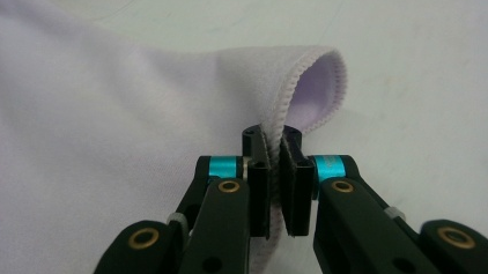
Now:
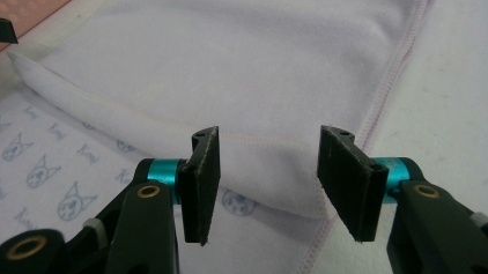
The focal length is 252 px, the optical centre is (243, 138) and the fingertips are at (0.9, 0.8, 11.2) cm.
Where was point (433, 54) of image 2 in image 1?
[391, 77]
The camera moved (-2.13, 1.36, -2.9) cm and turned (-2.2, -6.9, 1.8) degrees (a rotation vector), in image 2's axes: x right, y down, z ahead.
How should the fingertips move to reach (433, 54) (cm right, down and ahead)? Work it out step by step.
In image 1: (391, 77)
Lens distortion: small
Without the rotation = (391, 77) rotated by (2.2, 6.9, -1.8) degrees = (435, 55)
Shift in x = 435 − 433 = 2 px, too small to triangulate
Estimated depth ≈ 18.0 cm
Right of the camera = (x − centre x) × depth / focal length = (433 − 243) × 18.0 / 252 = 13.6 cm
Down from the camera = (y − centre y) × depth / focal length = (54 − 138) × 18.0 / 252 = -6.0 cm
Offset = (right, down, depth) − fingertips = (13.6, -6.0, 18.0) − (0.9, 0.8, 11.2) = (12.7, -6.8, 6.8) cm
Is that point where the fingertips would close? no
